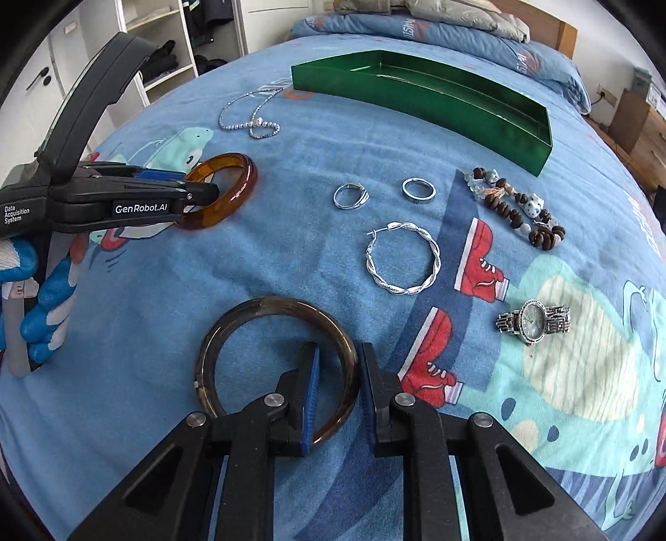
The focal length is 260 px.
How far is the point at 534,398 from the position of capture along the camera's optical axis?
0.292ft

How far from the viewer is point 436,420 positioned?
0.065m

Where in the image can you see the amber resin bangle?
(236,190)

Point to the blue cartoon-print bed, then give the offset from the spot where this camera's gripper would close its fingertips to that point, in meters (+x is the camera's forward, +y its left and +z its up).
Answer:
[291,258], offset (0.002, 0.025, 0.050)

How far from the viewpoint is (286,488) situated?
3.16 inches

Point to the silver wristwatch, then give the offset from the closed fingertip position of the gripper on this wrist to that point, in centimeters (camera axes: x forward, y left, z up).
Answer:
(533, 323), offset (-2.4, -10.1, 1.6)

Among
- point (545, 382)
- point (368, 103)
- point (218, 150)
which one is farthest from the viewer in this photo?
point (368, 103)

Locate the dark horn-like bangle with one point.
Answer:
(275, 366)

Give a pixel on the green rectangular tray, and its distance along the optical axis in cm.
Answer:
(437, 100), 17.6 cm

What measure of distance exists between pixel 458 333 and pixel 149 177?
23.8 centimetres

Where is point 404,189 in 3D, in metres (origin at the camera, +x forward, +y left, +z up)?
(0.146, -0.040, 0.058)

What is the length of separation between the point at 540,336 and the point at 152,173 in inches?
11.34

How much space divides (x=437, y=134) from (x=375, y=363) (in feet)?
0.652

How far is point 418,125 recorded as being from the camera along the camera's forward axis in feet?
0.633

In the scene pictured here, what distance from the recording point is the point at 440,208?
140mm

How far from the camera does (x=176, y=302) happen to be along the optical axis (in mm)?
124

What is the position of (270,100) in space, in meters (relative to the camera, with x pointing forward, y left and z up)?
(0.244, 0.083, 0.222)

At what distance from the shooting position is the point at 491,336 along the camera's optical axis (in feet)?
0.349

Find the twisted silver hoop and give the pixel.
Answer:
(404, 258)

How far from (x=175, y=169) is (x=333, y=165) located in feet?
0.516

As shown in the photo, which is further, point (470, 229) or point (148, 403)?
point (470, 229)

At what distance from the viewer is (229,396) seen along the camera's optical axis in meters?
0.100
